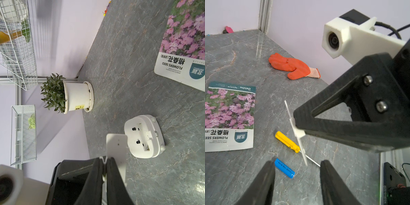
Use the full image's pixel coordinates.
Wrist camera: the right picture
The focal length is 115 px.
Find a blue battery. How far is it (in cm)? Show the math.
Position in the image: (284, 168)
Edge pixels: (275, 161), (294, 176)
Size in pixels = √((294 − 275)² + (176 − 161)²) = 24 px
Physical size ≈ 4.9 cm
Distance = focal length × physical size ÷ size in pixels = 115 × 4.9 ÷ 24 = 23.5 cm
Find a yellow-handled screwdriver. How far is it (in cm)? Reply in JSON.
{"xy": [287, 142], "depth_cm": 27.4}
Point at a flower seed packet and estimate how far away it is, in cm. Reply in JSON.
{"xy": [226, 117], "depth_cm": 26.3}
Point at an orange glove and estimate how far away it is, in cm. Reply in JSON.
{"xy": [291, 65], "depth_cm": 46.4}
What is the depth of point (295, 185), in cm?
24.1
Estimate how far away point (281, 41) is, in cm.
59.2
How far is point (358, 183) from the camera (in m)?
0.29
